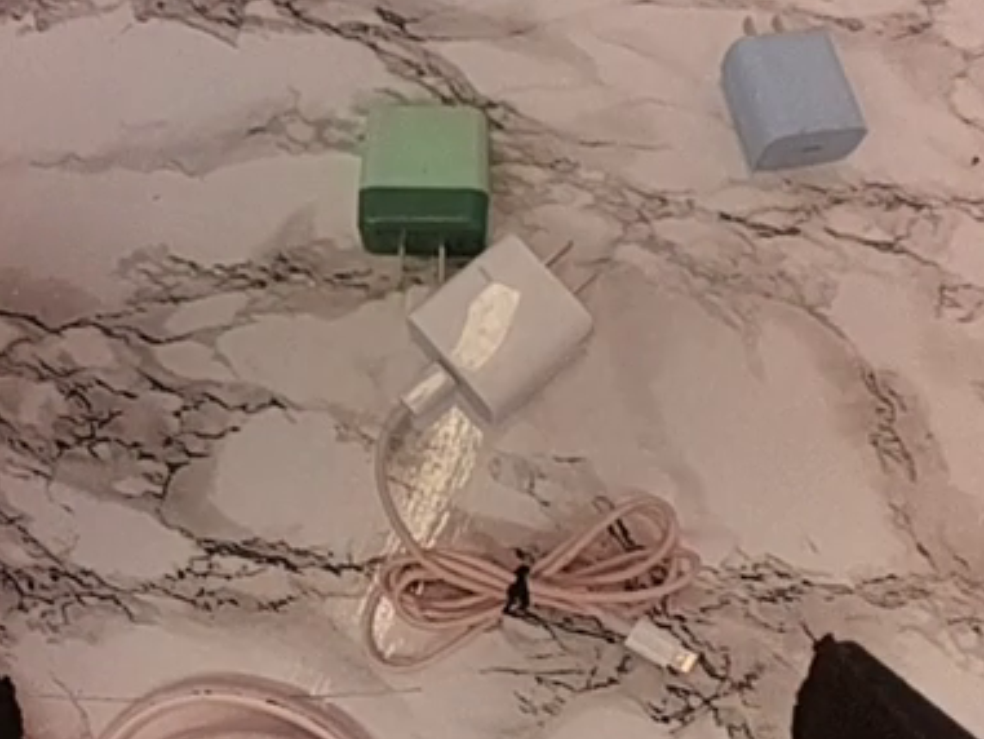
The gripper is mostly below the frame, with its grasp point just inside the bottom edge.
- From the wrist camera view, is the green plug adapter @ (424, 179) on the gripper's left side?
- no
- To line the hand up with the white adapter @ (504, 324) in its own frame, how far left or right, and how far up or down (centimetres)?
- The gripper should go 3.4 centimetres right and 3.9 centimetres down.
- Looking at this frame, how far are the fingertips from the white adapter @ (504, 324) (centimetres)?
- Around 17.6 centimetres, I'd say.
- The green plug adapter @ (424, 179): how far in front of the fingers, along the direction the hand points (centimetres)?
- Roughly 20.4 centimetres ahead of the tips.
